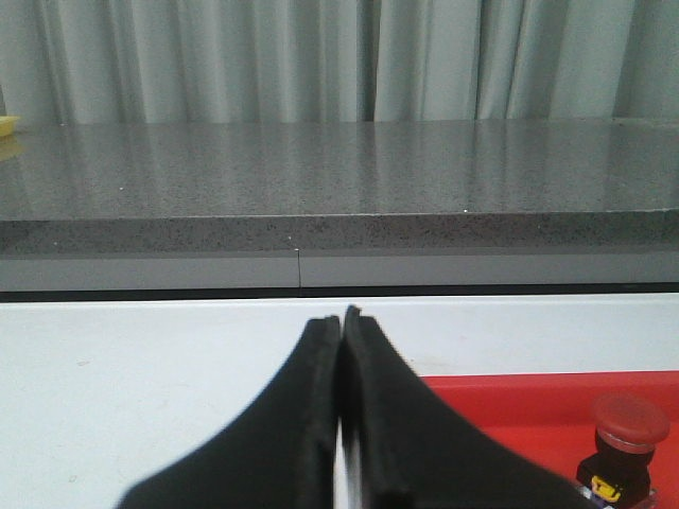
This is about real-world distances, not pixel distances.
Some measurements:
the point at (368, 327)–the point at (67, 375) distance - 43 cm.
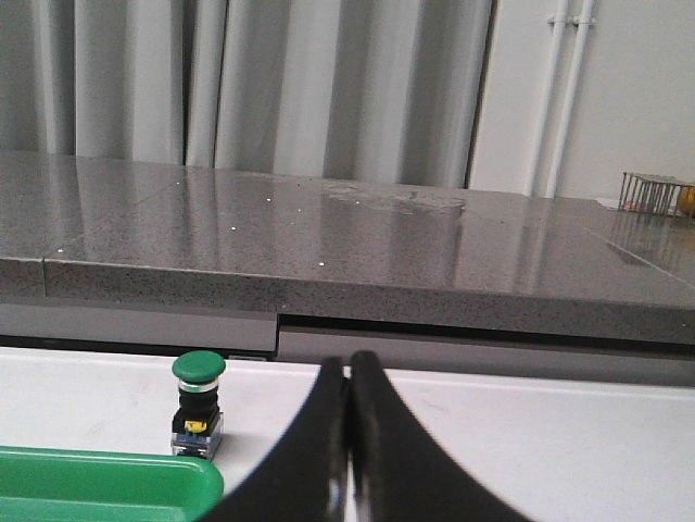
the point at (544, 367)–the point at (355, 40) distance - 77 cm.
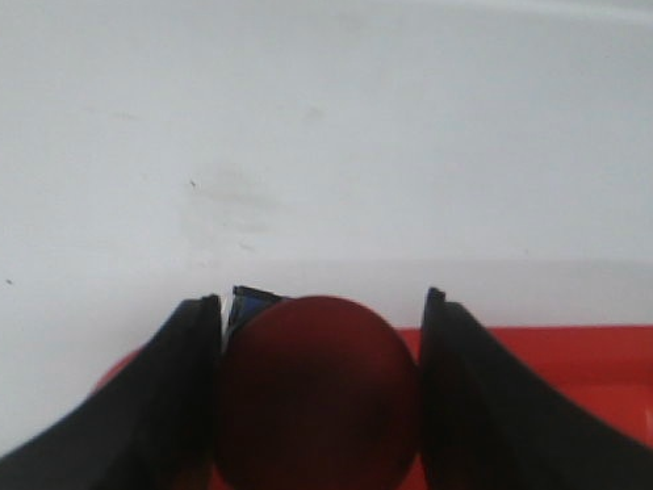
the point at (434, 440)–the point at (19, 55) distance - 24 cm.
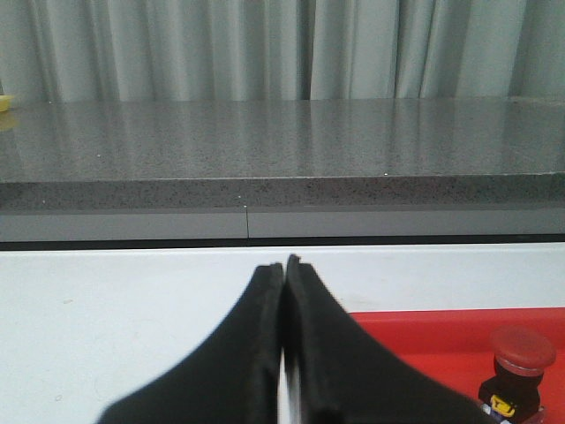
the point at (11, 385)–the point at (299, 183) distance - 35 cm.
